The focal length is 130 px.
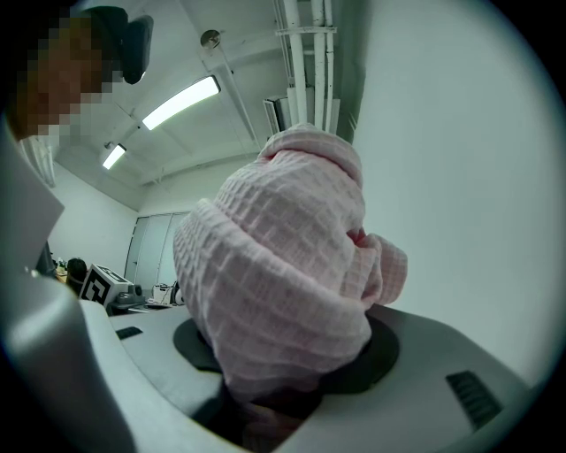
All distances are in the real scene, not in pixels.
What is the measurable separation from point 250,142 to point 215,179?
1.105 meters

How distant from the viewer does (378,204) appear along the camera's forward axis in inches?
34.18

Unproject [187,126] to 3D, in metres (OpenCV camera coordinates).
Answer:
(-1.814, -1.853, 1.756)

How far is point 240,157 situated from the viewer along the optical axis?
2.648m

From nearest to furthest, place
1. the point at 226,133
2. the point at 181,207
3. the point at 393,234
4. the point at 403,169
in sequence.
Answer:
the point at 403,169 → the point at 393,234 → the point at 226,133 → the point at 181,207

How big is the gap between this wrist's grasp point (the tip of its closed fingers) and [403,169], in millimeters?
864

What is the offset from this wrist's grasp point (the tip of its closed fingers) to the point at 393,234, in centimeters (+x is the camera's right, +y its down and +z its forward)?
(66.9, -0.4, 57.6)

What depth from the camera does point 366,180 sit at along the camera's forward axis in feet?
3.366

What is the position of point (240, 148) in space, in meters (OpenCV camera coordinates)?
(-0.861, -1.512, 2.268)

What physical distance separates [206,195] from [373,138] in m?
2.923

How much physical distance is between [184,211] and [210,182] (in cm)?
86.7

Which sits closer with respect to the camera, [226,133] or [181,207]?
[226,133]

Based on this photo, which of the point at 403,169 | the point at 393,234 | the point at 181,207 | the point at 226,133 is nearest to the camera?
the point at 403,169

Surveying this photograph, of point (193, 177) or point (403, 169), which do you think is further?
point (193, 177)

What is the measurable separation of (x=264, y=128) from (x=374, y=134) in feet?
5.852

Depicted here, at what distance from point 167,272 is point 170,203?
162.7cm

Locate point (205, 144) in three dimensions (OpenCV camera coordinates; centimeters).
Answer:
(-163.6, -167.8, 222.0)

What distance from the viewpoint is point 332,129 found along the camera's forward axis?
49.66 inches

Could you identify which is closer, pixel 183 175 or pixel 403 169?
pixel 403 169

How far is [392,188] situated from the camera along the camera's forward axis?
0.681 m

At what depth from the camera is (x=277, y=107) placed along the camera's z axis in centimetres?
114.1

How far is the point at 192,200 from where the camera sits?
100.94 inches

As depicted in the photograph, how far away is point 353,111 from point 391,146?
2.737 ft

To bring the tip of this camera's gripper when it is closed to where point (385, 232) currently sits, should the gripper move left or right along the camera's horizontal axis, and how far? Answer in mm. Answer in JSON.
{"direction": "right", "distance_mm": 682}

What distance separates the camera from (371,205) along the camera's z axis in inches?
37.85

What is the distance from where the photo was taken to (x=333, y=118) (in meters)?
1.129
